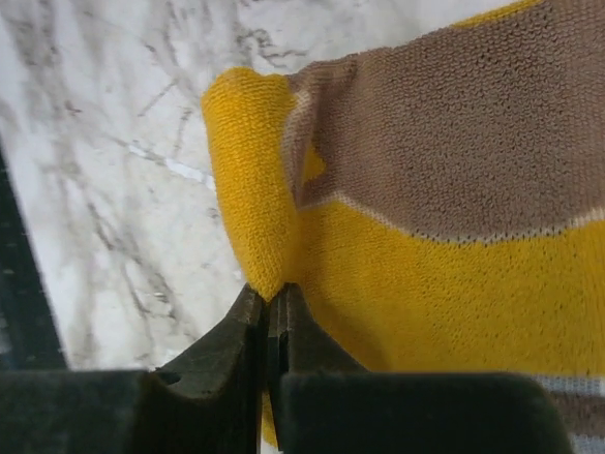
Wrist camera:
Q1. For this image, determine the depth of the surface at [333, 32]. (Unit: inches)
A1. 6.9 inches

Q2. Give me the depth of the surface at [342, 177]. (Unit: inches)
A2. 6.1 inches

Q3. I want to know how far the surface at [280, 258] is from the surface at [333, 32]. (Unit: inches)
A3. 3.8 inches

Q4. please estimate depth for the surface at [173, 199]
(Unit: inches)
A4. 8.7 inches

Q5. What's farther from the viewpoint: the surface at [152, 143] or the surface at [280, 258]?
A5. the surface at [152, 143]

